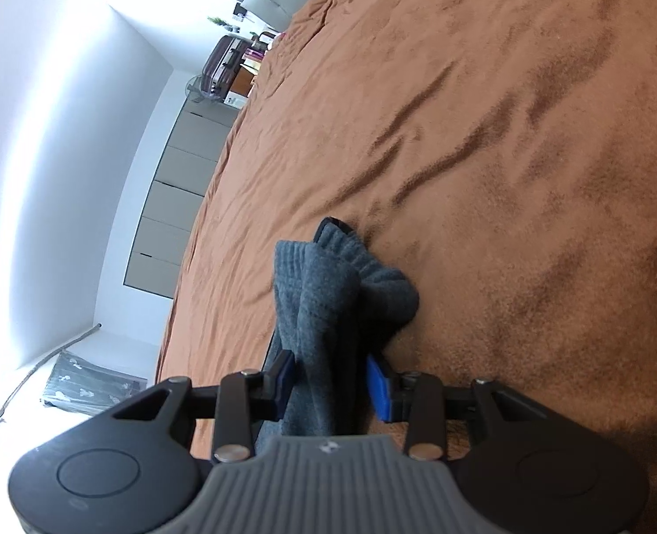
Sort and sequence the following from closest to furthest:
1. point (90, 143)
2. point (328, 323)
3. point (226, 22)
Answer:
point (328, 323)
point (226, 22)
point (90, 143)

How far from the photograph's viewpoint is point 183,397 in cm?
7.5

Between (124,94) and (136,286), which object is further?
(136,286)

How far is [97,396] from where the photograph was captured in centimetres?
247.9

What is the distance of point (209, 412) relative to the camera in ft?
0.267

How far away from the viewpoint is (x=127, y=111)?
8.733 ft

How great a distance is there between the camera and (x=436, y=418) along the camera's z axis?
6.9cm

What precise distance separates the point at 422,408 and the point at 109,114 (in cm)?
355.3

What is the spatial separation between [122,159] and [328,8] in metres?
3.429

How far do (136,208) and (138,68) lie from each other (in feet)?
5.451

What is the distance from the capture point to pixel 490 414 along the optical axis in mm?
65

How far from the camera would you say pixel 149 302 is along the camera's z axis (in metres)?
3.791

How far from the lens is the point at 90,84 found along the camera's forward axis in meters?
1.907

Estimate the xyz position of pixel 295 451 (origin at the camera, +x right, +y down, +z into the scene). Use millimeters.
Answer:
(-7, 38, 59)

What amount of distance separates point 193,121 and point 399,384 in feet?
12.961

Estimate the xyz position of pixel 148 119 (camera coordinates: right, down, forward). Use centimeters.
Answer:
(-210.9, -173.7, 310.5)

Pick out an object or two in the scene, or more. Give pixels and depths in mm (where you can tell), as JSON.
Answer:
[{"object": "dark bag", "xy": [93, 384], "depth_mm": 2610}, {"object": "bed edge stand grey cabinets", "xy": [181, 182], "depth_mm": 3472}, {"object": "suitcase", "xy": [220, 68], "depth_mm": 1952}, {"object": "bedspread", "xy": [488, 182]}, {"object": "pants", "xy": [330, 292]}]

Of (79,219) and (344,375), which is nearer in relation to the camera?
(344,375)
